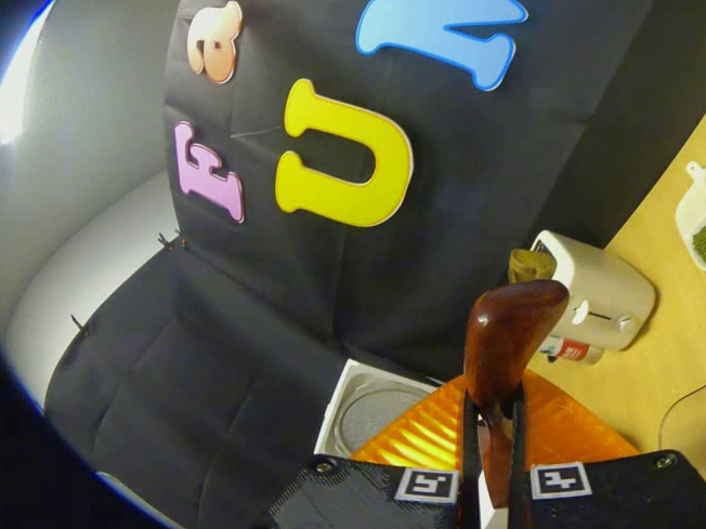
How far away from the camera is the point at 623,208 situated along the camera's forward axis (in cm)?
48.9

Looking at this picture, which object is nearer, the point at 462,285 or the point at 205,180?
the point at 462,285

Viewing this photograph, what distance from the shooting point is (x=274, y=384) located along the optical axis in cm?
117.8

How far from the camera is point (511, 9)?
366mm

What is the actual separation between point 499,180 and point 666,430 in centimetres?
55.0

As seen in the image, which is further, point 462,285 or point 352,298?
point 352,298

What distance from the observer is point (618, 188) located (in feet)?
1.545

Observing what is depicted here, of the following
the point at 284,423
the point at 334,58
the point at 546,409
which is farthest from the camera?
the point at 284,423

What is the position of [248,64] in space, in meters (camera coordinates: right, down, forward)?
(-0.307, -0.506, 0.695)

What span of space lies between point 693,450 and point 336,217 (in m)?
0.854

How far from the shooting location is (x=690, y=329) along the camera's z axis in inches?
10.43

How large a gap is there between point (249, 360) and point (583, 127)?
4.236 ft

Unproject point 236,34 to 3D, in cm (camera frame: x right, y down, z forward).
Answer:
(-36.4, -59.0, 65.6)

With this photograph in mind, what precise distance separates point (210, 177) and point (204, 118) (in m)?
0.228

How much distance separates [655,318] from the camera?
34.3cm

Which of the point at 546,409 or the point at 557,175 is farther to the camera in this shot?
the point at 557,175

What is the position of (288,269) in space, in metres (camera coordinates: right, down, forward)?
(-0.216, 0.024, 1.150)

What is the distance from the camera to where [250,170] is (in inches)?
36.42

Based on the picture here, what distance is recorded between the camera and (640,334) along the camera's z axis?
36.9 centimetres

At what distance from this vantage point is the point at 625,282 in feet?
1.176

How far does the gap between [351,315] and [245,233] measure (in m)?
0.463

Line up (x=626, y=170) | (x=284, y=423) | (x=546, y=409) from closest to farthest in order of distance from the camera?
(x=546, y=409)
(x=626, y=170)
(x=284, y=423)

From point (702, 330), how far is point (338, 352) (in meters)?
1.180
